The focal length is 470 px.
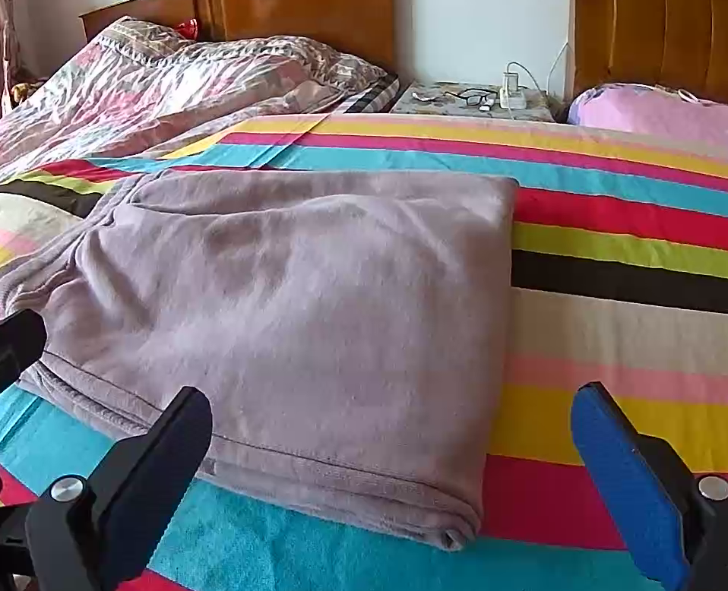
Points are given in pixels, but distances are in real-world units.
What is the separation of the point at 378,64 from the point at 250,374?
1.584 metres

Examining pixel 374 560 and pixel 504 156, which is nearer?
pixel 374 560

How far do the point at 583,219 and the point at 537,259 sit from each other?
0.265ft

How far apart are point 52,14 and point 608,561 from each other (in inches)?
110.29

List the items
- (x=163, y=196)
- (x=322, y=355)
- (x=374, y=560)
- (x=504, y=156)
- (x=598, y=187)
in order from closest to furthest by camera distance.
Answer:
(x=374, y=560) → (x=322, y=355) → (x=163, y=196) → (x=598, y=187) → (x=504, y=156)

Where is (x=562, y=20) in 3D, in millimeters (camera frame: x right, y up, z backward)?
(671, 937, -1297)

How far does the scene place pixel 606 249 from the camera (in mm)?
333

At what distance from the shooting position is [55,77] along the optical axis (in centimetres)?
139.9

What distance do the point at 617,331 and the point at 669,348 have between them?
0.124 ft

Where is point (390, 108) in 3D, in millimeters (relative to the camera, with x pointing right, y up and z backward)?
(80, 583, -1381)

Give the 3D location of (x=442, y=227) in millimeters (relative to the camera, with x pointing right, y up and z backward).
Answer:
(50, 43, -295)

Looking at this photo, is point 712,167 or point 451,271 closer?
point 451,271

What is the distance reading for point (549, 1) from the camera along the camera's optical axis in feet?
4.165

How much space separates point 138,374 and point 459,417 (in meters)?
0.157

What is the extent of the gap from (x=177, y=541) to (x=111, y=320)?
137mm

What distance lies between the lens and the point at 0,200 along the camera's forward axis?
46.3cm

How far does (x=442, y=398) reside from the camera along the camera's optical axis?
8.00 inches

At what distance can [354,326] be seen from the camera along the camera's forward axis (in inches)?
9.21

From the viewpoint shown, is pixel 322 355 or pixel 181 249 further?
pixel 181 249

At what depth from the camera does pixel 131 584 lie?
6.68 inches

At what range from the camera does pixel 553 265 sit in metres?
0.323

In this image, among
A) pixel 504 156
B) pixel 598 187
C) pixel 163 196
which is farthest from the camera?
pixel 504 156

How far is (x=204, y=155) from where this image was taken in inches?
21.88
